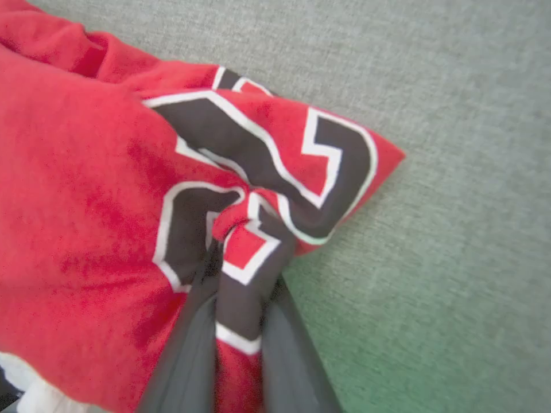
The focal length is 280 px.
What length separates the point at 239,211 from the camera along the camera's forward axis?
0.285 ft

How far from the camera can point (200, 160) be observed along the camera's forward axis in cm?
9.1

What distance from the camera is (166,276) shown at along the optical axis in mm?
86

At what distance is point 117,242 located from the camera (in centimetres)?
8.3

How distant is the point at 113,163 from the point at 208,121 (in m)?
0.032

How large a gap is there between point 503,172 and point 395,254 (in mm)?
38

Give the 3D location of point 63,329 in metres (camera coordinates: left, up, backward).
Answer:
(0.068, -0.039, -0.080)

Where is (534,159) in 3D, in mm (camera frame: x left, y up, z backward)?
(-73, 13, -88)

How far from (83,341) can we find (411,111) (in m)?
0.126

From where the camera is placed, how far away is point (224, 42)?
0.357 feet

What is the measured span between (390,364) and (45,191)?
0.120m

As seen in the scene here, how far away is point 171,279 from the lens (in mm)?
87

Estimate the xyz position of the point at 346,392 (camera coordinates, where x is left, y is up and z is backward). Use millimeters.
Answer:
(-23, -59, -88)

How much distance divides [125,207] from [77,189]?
0.63 inches

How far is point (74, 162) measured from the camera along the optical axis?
82 mm

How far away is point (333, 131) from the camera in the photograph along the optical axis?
0.089 meters

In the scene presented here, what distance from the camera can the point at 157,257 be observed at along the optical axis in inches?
3.40

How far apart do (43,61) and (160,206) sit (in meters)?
0.076
